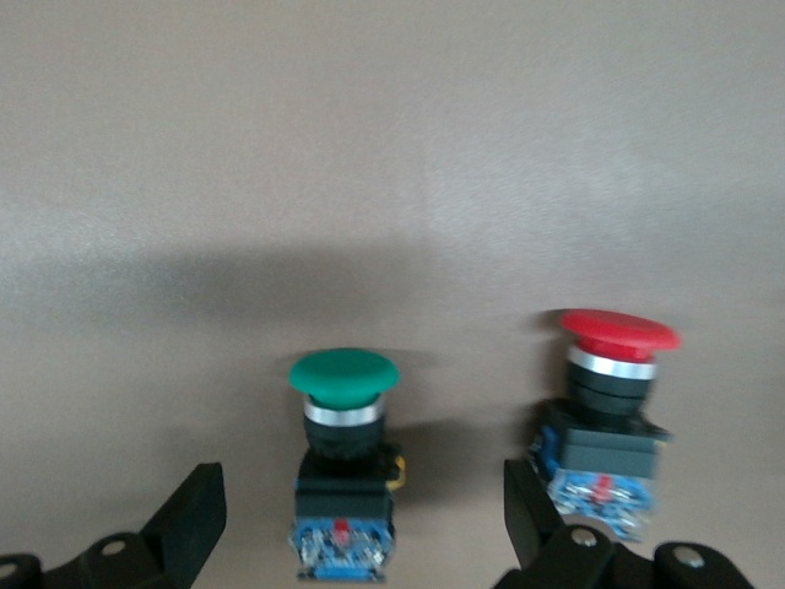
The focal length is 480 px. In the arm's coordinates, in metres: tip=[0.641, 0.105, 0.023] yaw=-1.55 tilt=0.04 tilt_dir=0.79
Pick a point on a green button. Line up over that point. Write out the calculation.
Green button: pixel (346, 461)
Spot straight below the gripper: (364, 466)
Offset right in the image ≈ -0.006 m
Offset up in the image ≈ 0.001 m
Image right, in the arm's axes = (cos(yaw), sin(yaw)) = (cos(-1.55), sin(-1.55)) = (0.021, -1.000)
Image up, in the arm's axes = (-sin(yaw), cos(yaw)) = (1.000, 0.021)
Move = offset right × image right + offset up × image up = -0.006 × (0.021, -1.000) + 0.001 × (1.000, 0.021) = (0.001, 0.006) m
New position = tip + move = (0.641, 0.105) + (0.001, 0.006) = (0.642, 0.111) m
Length of the move = √(0.001² + 0.006²) = 0.006 m
Lined up to begin with (within 0.02 m)? 0.006 < 0.02, so yes
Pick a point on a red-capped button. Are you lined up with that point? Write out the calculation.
Red-capped button: pixel (611, 404)
Spot straight below the gripper: (364, 466)
Offset right in the image ≈ 0.085 m
Offset up in the image ≈ 0.021 m
Image right, in the arm's axes = (cos(yaw), sin(yaw)) = (cos(-1.55), sin(-1.55)) = (0.021, -1.000)
Image up, in the arm's axes = (-sin(yaw), cos(yaw)) = (1.000, 0.021)
Move = offset right × image right + offset up × image up = 0.085 × (0.021, -1.000) + 0.021 × (1.000, 0.021) = (0.023, -0.085) m
New position = tip + move = (0.641, 0.105) + (0.023, -0.085) = (0.664, 0.020) m
Length of the move = √(0.023² + (-0.085)²) = 0.088 m
Lined up (within 0.02 m)? 0.088 ≥ 0.02, so no
